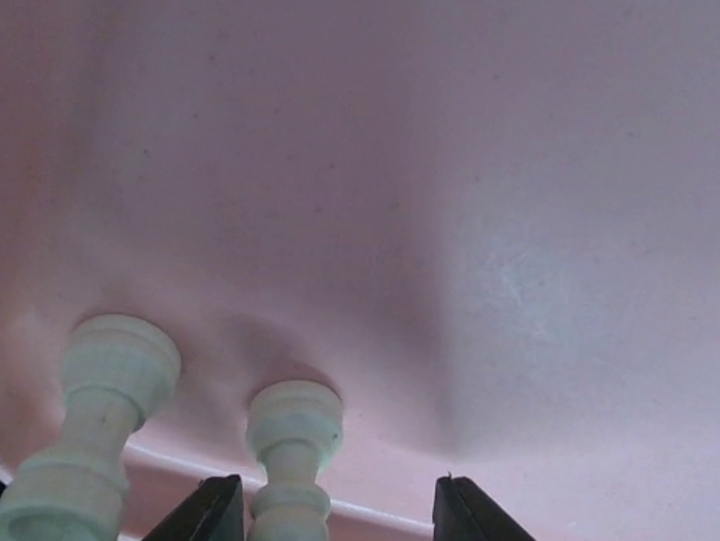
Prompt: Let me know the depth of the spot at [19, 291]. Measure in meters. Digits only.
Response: 0.076

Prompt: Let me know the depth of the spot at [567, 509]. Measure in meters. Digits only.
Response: 0.115

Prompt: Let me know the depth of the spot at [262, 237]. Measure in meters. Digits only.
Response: 0.077

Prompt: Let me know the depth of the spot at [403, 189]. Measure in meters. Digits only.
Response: 0.074

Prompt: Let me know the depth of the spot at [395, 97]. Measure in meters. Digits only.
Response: 0.068

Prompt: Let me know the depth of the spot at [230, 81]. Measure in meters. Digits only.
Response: 0.065

